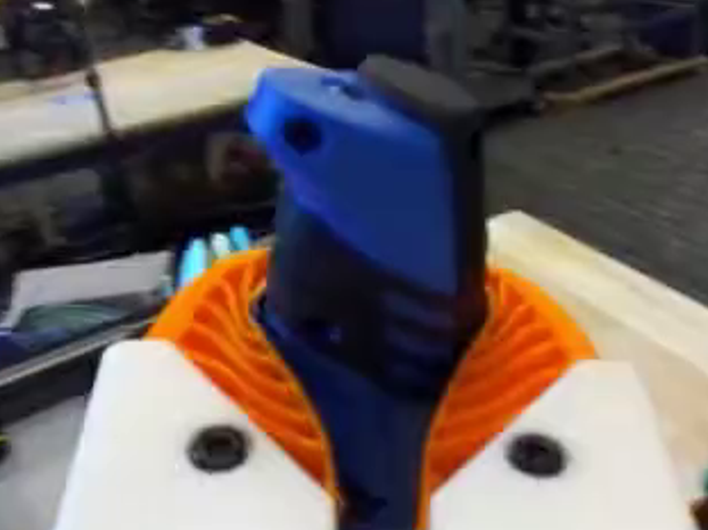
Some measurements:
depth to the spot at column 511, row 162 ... 395.6 centimeters
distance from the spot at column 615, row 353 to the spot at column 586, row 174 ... 304.0 centimeters
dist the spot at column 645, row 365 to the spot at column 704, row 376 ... 5.3 centimeters
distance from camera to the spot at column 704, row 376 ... 75.5 centimeters
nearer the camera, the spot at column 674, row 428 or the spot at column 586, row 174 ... the spot at column 674, row 428
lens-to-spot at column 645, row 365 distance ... 78.3 centimeters
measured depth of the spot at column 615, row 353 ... 80.3 centimeters
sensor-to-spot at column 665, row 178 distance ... 356.4 centimeters
